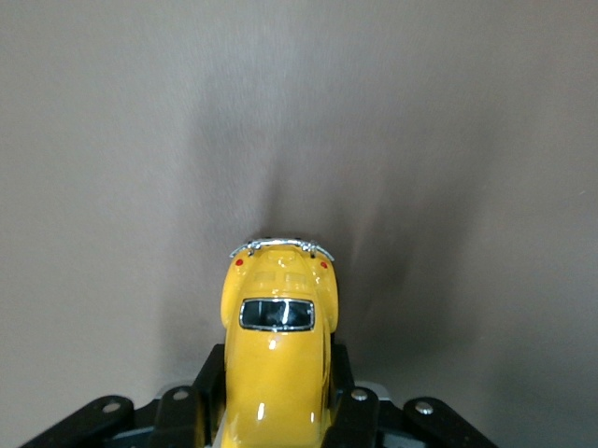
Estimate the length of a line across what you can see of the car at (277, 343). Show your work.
Physical size ≈ 3.8 cm
Edge pixels: (225, 343), (330, 343)
Size in the image = 330 - 225 = 105 px
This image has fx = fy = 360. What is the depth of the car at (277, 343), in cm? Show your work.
Depth = focal length · physical size / size in the image = 360 · 3.8 / 105 = 13.0 cm
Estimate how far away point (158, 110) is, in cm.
14.8
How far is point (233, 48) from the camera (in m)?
0.145
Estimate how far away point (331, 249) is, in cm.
15.8
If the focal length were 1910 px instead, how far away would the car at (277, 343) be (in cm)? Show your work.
Depth = focal length · physical size / size in the image = 1910 · 3.8 / 105 = 69.1 cm
